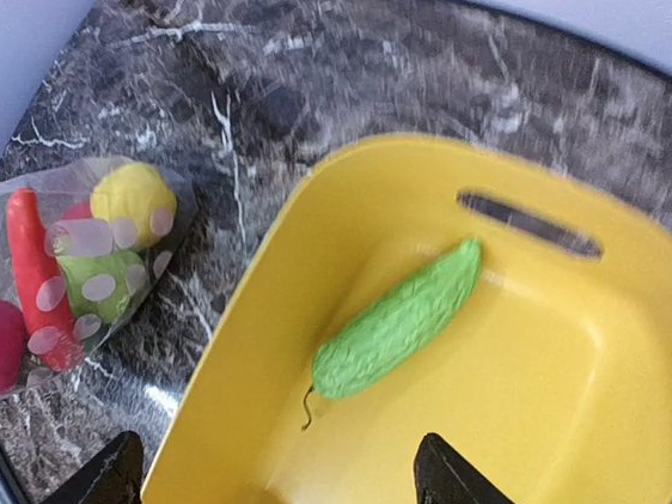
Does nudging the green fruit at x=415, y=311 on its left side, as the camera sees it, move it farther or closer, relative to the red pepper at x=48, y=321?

Farther.

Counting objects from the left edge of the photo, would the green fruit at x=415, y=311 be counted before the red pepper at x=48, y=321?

No.

